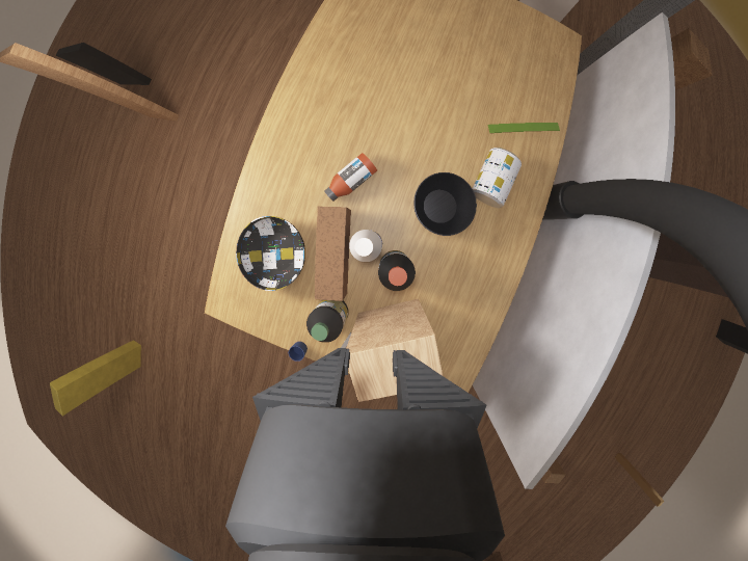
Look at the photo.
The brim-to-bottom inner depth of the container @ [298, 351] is 1.2 inches.
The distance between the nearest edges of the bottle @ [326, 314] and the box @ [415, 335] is 0.9 inches.
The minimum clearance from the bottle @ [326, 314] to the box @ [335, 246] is 0.3 inches.
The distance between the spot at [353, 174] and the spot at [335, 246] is 5.9 inches.
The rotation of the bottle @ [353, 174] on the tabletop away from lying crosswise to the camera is 40°.
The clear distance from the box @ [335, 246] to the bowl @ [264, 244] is 1.1 inches.
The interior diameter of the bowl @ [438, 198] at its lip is 4.7 inches.
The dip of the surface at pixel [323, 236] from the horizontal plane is 0°.
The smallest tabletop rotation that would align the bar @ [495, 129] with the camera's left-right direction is 10°.
